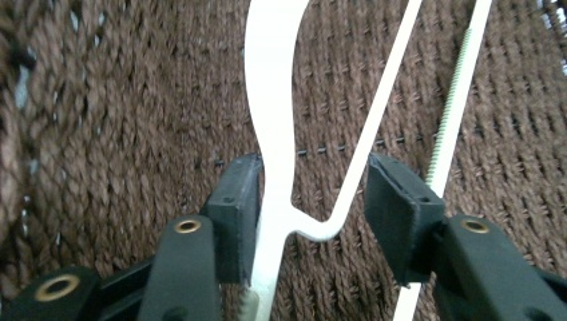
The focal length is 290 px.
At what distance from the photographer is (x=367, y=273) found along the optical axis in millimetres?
154

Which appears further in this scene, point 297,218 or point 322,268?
point 322,268

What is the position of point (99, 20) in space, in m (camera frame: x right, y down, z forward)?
(-0.058, -0.044, 0.091)

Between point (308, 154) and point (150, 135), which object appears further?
point (308, 154)

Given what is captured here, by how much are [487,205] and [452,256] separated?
0.130 meters

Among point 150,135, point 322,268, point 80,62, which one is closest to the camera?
point 80,62

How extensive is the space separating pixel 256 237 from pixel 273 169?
25 mm

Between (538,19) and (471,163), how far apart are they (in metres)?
0.120

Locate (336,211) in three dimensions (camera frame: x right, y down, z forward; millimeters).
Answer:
(30, 29, 161)

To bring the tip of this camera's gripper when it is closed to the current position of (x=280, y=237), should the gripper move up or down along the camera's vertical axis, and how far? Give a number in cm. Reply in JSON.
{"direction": "down", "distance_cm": 2.3}

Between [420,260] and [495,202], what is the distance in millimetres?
124

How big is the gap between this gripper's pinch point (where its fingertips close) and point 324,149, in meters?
0.061

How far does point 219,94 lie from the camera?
17.9 cm

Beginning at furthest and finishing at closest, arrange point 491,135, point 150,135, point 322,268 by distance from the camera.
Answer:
point 491,135, point 322,268, point 150,135

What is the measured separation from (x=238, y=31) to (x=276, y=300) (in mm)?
163

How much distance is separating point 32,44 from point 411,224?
9.8cm

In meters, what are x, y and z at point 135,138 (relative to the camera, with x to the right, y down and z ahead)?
(-0.057, -0.008, 0.111)

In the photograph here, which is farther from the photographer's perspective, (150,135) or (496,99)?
(496,99)

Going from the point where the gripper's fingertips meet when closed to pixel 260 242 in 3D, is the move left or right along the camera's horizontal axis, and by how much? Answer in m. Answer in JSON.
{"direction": "left", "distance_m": 0.018}

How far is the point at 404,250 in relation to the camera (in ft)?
0.250

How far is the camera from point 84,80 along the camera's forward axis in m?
0.082

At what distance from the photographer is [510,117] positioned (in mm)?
178

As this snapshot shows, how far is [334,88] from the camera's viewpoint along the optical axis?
0.179 meters

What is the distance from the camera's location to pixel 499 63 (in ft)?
0.615

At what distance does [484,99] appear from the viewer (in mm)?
180

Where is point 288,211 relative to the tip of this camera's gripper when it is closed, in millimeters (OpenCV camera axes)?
(-8, 14, 3)

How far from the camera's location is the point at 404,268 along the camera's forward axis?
77mm
